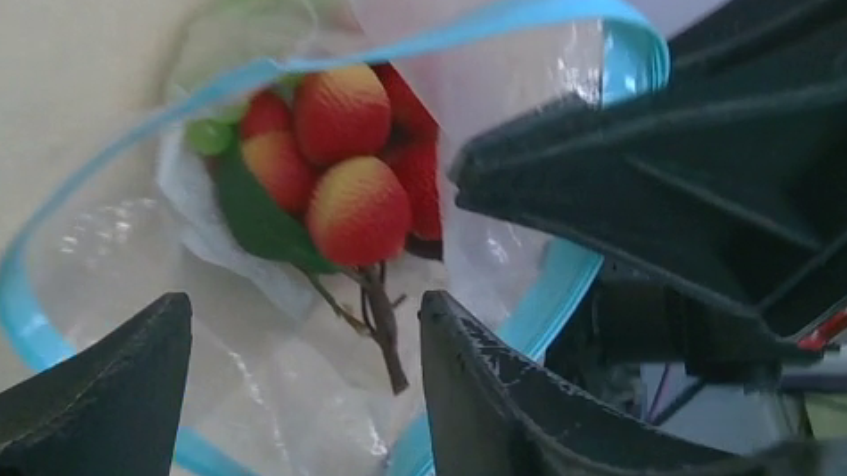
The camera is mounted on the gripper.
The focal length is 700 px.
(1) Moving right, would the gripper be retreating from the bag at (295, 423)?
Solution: yes
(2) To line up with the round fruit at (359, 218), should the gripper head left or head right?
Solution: right
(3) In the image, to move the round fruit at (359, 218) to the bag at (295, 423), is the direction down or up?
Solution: down
